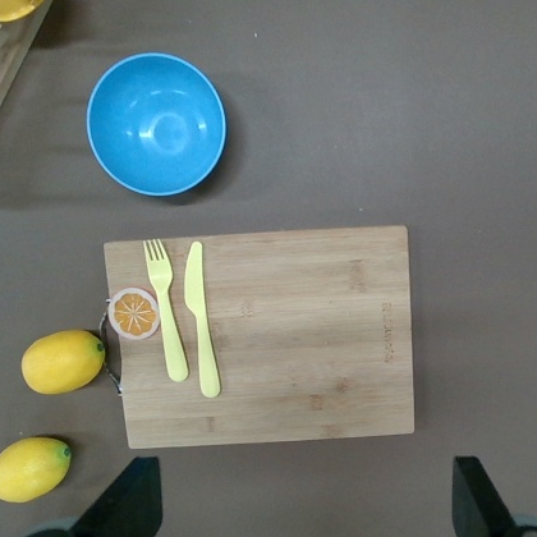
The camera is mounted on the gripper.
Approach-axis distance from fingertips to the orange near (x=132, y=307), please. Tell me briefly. The orange near (x=132, y=307) is 37.8 cm ahead.
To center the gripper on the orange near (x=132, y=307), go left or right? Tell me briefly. Hmm, left.
